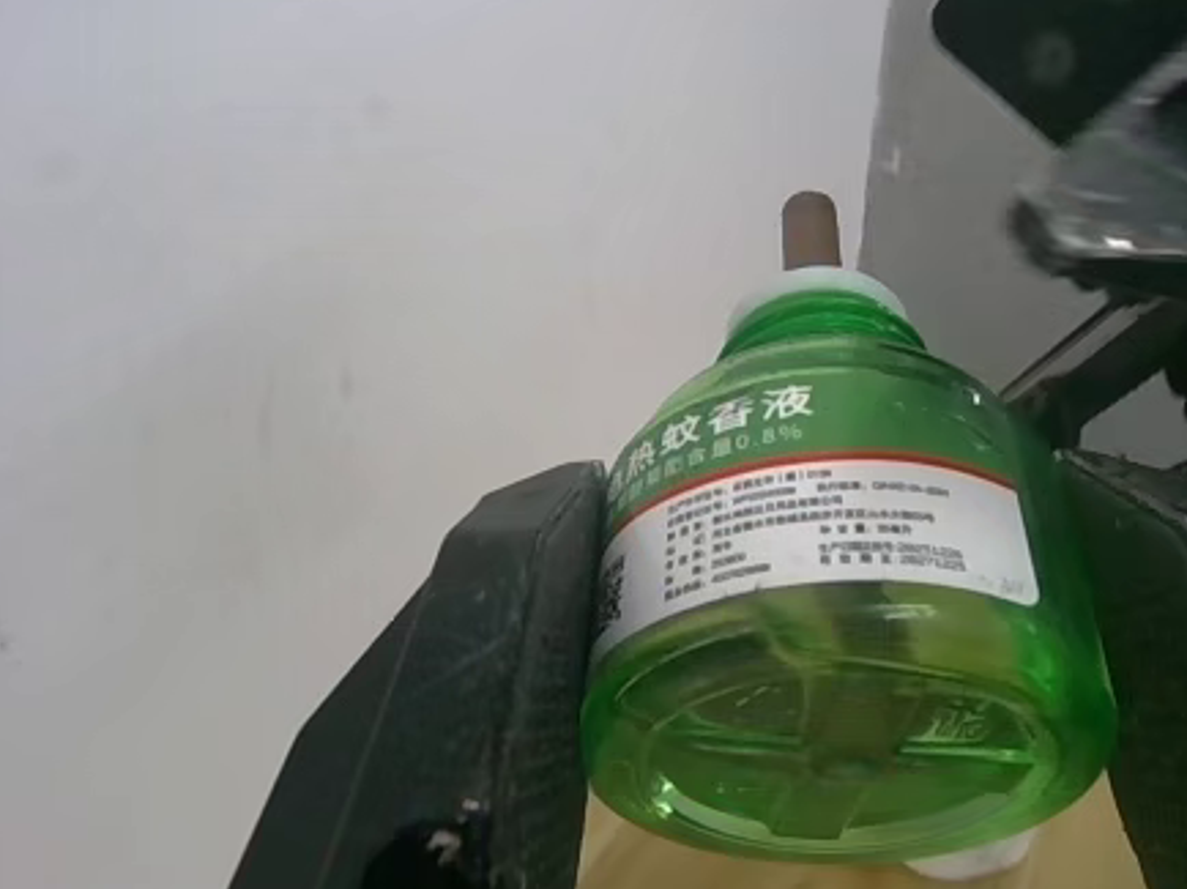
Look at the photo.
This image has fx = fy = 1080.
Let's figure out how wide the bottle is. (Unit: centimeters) The bottle: about 3.7 cm.
